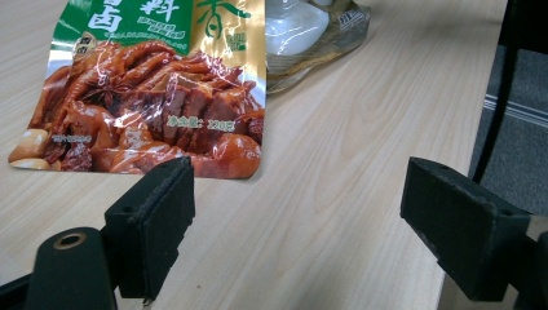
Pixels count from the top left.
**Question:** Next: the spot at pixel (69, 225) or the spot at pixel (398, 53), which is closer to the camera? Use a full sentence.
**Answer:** When the spot at pixel (69, 225) and the spot at pixel (398, 53) are compared by distance to the camera, the closer is the spot at pixel (69, 225).

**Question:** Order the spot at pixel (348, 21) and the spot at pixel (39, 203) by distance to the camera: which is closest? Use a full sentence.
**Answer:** Depth-wise, of the spot at pixel (348, 21) and the spot at pixel (39, 203), the nearer is the spot at pixel (39, 203).

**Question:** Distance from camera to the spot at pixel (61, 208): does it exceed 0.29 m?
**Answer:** No.

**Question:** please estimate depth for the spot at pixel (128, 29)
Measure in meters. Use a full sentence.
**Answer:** The picture puts the spot at pixel (128, 29) at a depth of 0.207 m.

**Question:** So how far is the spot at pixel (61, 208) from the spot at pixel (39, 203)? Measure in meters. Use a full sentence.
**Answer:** The 3D distance between the spot at pixel (61, 208) and the spot at pixel (39, 203) comes to 0.015 m.

